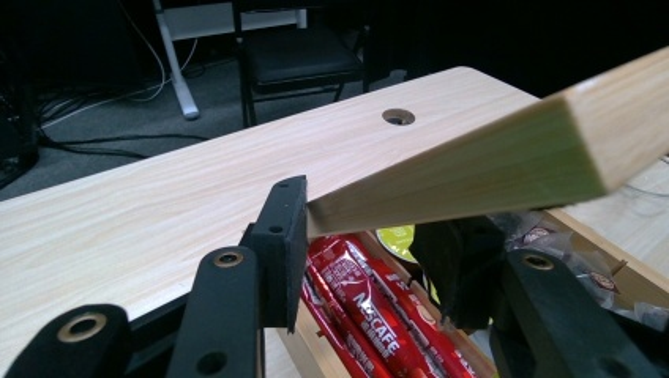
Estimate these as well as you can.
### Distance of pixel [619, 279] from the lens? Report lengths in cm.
24.3 centimeters

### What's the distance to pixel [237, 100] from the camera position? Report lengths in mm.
1806 millimeters

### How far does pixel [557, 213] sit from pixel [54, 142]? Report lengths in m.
1.827 meters

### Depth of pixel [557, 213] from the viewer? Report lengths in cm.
27.3 centimeters

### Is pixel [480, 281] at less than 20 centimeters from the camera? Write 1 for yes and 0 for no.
1

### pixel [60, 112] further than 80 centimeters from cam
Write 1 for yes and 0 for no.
1

